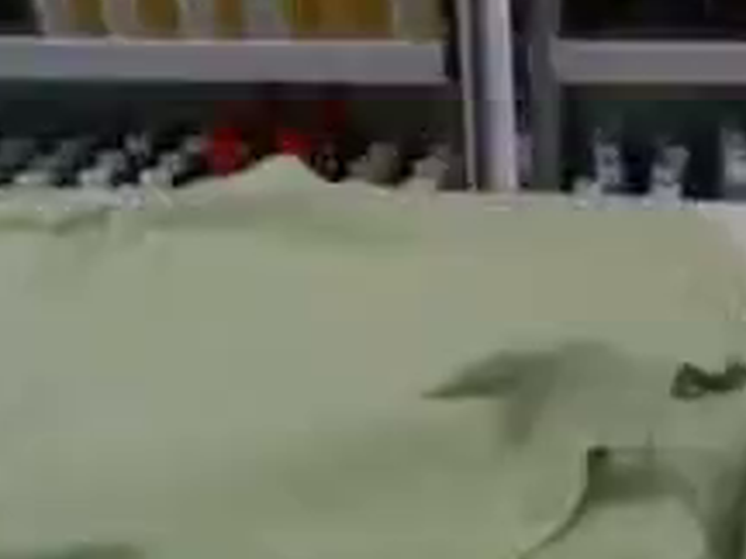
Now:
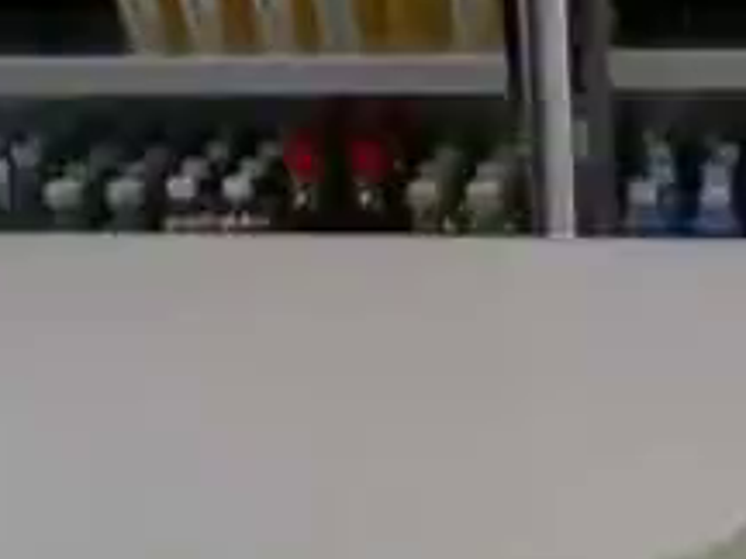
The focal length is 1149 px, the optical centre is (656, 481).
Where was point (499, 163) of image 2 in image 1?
[437, 161]
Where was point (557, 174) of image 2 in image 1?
[499, 173]
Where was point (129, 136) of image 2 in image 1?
[41, 131]
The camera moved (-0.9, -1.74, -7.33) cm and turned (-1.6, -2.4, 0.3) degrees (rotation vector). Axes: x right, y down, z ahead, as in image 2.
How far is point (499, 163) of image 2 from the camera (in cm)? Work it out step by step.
In image 1: (437, 161)
Lens distortion: small
With the camera's turn undone = (437, 161) rotated by (1.6, 2.4, -0.3) degrees = (483, 130)
Shift in y = 130 - 163 = -33 px
Pixels from centre = 130 - 481 = -351 px
Depth = (focal length * move down - pixels from centre * move ahead) / shift = (1149 * (-1.74) - (-351) * (-7.33)) / (-33) = (-1999.26 - 2572.83) / (-33) = -4572.09 / (-33) = 138.5 cm
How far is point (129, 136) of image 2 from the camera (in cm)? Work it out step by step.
In image 1: (41, 131)
Lens distortion: small
With the camera's turn undone = (41, 131) rotated by (1.6, 2.4, -0.3) degrees = (95, 107)
Shift in x = 95 - 129 = -34 px
Pixels from centre = 95 - 656 = -561 px
Depth = (focal length * move right - pixels from centre * move ahead) / shift = (1149 * (-0.9) - (-561) * (-7.33)) / (-34) = (-1034.1 - 4112.13) / (-34) = -5146.23 / (-34) = 151.4 cm
